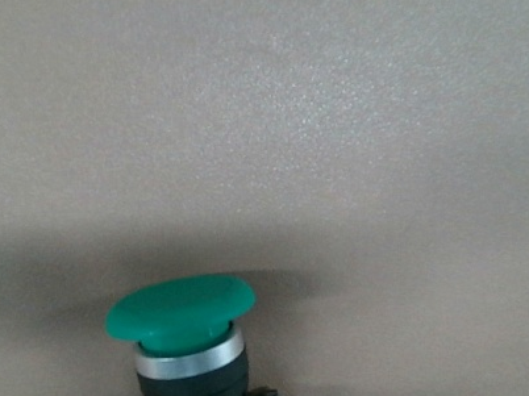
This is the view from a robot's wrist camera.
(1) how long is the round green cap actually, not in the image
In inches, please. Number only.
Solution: 1.5
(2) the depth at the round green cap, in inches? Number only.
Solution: 5.0
